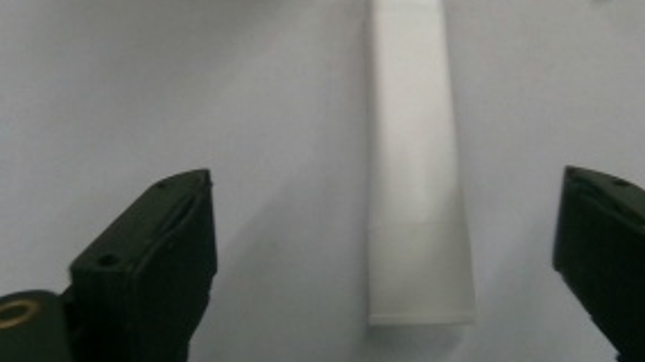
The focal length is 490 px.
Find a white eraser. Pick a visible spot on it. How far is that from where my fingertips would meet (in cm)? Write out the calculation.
Where the fingertips would meet: at (377, 202), depth ≈ 11.4 cm
White eraser: at (419, 247), depth ≈ 10.7 cm
Ahead = object depth - fingertip depth = 10.7 - 11.4 = -0.7 cm
Right of the fingertips ≈ 0.9 cm
Down from the fingertips ≈ 0.9 cm
Straight-line distance = √(ahead² + right² + down²) = √((-0.7)² + 0.9² + 0.9²) = 1.5 cm
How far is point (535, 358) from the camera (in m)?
0.124
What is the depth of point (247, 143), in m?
0.135
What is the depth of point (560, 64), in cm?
14.6
